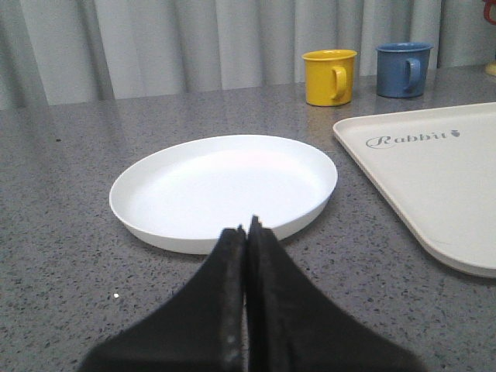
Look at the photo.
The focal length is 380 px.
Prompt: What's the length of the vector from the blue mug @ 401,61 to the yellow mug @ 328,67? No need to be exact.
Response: 4 inches

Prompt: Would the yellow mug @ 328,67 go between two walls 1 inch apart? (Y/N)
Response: N

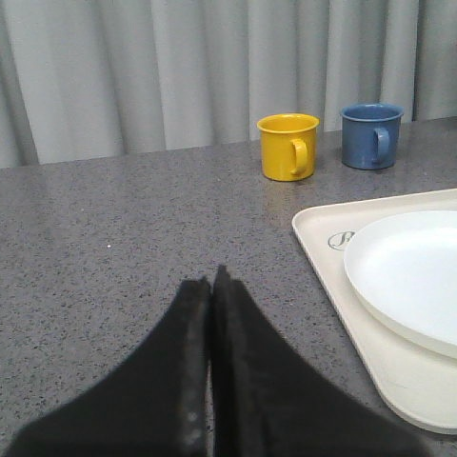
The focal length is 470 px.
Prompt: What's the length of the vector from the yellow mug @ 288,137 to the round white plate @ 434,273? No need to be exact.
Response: 9 inches

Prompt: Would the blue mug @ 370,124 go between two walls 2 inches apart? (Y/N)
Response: N

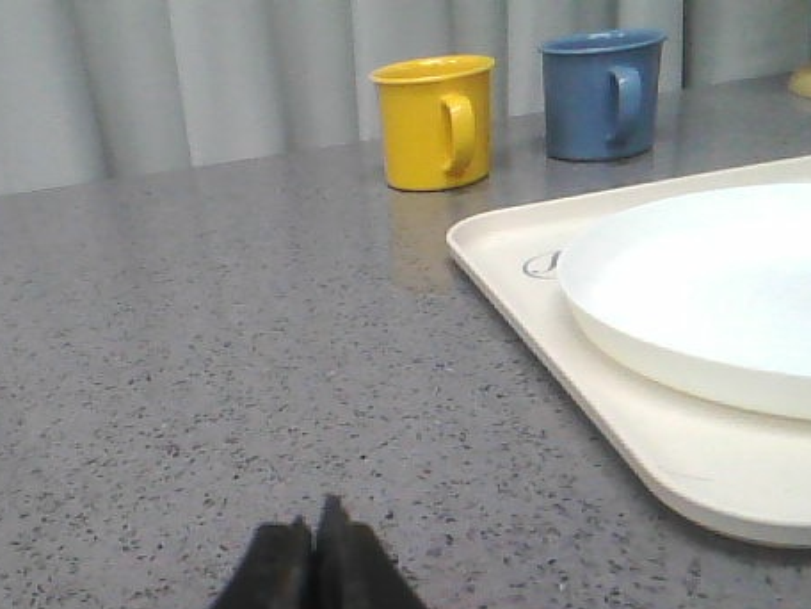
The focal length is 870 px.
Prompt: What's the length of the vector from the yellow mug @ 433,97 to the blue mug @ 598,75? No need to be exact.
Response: 4 inches

